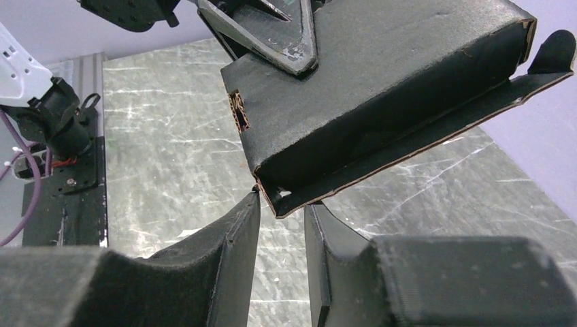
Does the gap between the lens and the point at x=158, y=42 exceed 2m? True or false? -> false
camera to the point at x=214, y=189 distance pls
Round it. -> about 0.51m
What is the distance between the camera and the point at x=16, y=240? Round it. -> about 0.45m
